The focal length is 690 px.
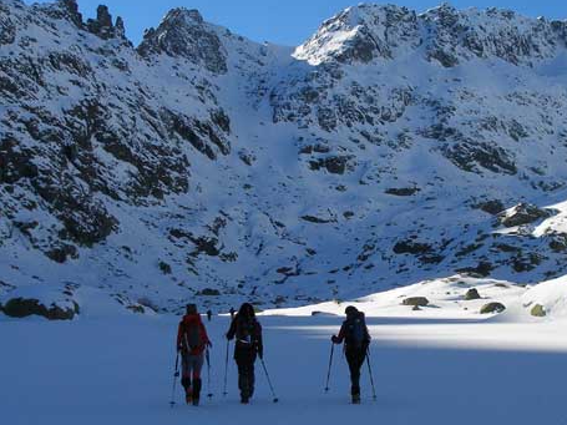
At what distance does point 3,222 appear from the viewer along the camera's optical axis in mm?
72837

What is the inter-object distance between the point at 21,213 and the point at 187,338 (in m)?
69.0

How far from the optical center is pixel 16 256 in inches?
2735

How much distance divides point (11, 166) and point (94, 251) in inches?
509

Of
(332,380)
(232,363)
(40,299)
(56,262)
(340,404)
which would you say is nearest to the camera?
(340,404)

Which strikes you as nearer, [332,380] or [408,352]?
[332,380]

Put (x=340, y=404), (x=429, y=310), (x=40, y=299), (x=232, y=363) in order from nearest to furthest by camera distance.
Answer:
(x=340, y=404) → (x=232, y=363) → (x=40, y=299) → (x=429, y=310)

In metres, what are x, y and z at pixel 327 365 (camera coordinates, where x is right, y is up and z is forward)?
(1.14, -3.98, 17.88)

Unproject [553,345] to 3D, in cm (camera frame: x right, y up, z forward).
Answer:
(796, -393, 1980)

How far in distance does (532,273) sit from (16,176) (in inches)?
2284

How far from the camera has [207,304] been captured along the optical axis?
71.8 meters

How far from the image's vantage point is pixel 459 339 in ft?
79.4

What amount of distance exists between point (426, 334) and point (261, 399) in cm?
1685

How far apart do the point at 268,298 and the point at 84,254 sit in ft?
68.8

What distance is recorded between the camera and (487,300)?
173 ft

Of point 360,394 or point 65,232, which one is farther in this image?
point 65,232

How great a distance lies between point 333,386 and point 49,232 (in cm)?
6821

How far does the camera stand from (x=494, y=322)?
35345 mm

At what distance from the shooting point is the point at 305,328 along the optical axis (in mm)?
36111

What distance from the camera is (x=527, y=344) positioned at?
20.7 meters

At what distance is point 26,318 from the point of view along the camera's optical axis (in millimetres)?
41458

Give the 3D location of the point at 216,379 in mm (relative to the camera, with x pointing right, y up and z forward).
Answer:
(-1558, -3890, 16219)

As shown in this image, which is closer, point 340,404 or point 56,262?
point 340,404
